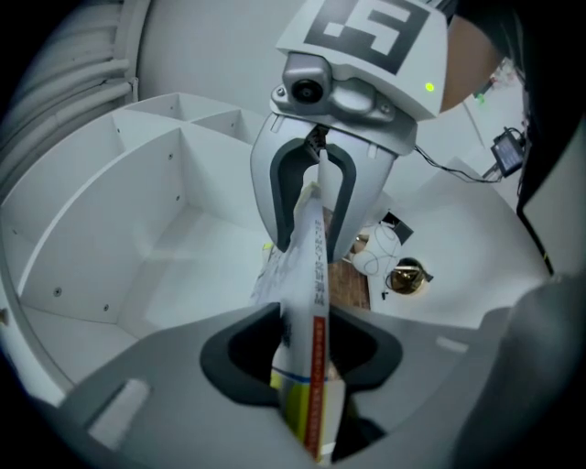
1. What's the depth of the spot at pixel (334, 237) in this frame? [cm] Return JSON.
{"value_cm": 11.7}
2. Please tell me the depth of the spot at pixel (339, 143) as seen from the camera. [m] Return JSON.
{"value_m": 0.097}
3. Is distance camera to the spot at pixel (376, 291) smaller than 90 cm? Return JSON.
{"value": true}
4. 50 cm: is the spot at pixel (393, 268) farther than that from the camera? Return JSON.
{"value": false}
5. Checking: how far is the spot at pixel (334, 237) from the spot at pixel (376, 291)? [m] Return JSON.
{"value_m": 0.557}
